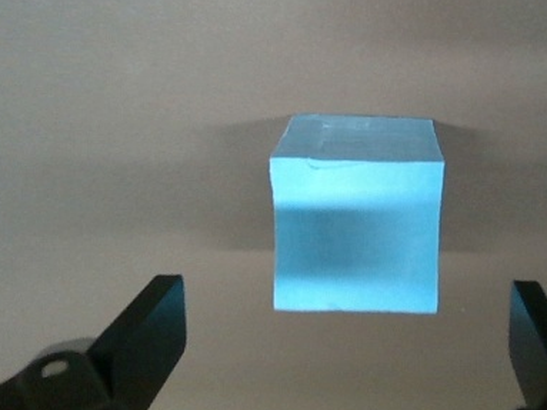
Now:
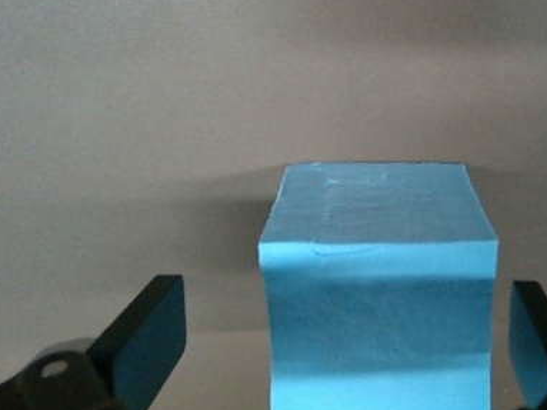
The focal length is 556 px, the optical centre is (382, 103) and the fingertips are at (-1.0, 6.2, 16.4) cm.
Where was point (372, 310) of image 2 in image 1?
[352, 212]
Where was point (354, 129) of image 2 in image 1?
[348, 93]
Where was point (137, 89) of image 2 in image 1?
[179, 49]
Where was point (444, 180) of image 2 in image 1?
[414, 128]
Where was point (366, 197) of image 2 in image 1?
[352, 136]
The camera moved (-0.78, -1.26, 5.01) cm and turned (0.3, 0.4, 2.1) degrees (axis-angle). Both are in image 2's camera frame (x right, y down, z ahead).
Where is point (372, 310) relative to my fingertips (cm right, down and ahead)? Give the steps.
Same point in image 1: (352, 212)
Lens distortion: small
Without the rotation = (352, 212) rotated by (-0.3, -0.4, -2.1) degrees = (352, 216)
Parallax in y = 216 − 310 = -94 px
Pixels from centre = 216 − 103 = 113 px
Depth = (focal length × move down − pixels from centre × move ahead) / parallax = (556 × (-1.26) − 113 × 5.01) / (-94) = (-700.56 − 566.13) / (-94) = -1266.69 / (-94) = 13.5 cm
Right of the camera = (x − centre x) × depth / focal length = (372 − 382) × 13.5 / 556 = -0.2 cm
Down from the camera = (y − centre y) × depth / focal length = (310 − 103) × 13.5 / 556 = 5.0 cm
From the fingertips = (right, down, depth) − fingertips = (-0.2, 5.0, 13.5) − (-1.0, 6.2, 16.4) = (0.8, -1.2, -2.9) cm
Is that point where the fingertips would close? maybe
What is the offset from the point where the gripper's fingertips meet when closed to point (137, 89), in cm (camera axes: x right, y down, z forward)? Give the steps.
Same point in image 1: (179, 49)
Lens distortion: small
Without the rotation = (179, 49) rotated by (-0.3, -0.4, -2.1) degrees = (173, 59)
Parallax in x = 173 − 137 = 36 px
Pixels from centre = 173 − 382 = -209 px
Depth = (focal length × move right − pixels from centre × move ahead) / parallax = (556 × (-0.78) − (-209) × 5.01) / 36 = (-433.68 − (-1047.09)) / 36 = 613.41 / 36 = 17.0 cm
Right of the camera = (x − centre x) × depth / focal length = (137 − 382) × 17.0 / 556 = -7.5 cm
Down from the camera = (y − centre y) × depth / focal length = (89 − 103) × 17.0 / 556 = -0.4 cm
From the fingertips = (right, down, depth) − fingertips = (-7.5, -0.4, 17.0) − (-1.0, 6.2, 16.4) = (-6.5, -6.6, 0.6) cm
Is that point where the fingertips would close? no
